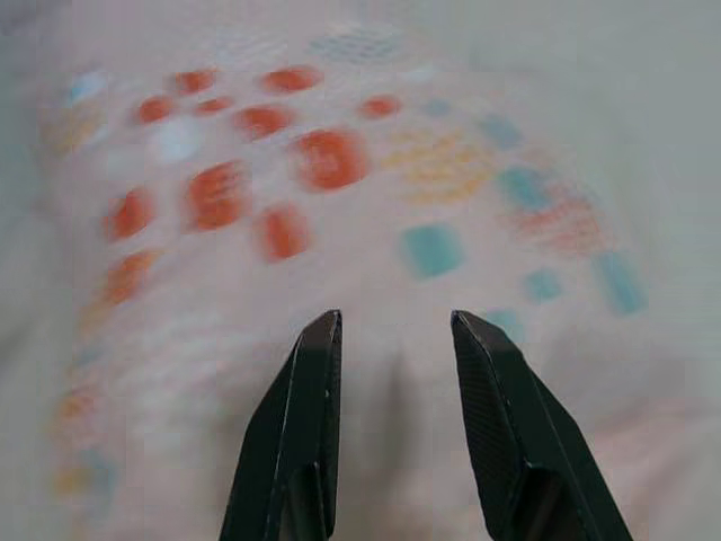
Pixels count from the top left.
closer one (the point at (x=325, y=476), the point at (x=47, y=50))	point at (x=325, y=476)
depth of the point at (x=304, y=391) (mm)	82
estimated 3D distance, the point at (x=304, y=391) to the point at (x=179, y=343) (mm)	111
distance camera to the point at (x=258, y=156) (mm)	216
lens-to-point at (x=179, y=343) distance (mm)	175
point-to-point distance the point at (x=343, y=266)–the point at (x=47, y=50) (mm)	303
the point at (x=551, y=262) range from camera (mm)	208
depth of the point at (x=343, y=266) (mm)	188
